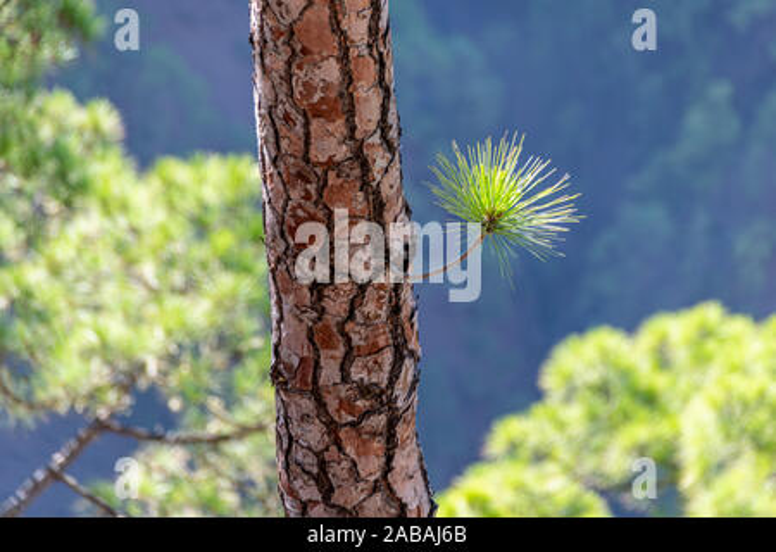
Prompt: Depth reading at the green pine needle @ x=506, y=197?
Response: Its depth is about 2.30 metres.

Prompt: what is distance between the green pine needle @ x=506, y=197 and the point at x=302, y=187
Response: approx 0.40 metres

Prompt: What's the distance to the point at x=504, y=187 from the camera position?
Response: Looks like 2.30 metres.

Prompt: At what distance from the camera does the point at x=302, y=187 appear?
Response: Somewhere near 2.22 metres.

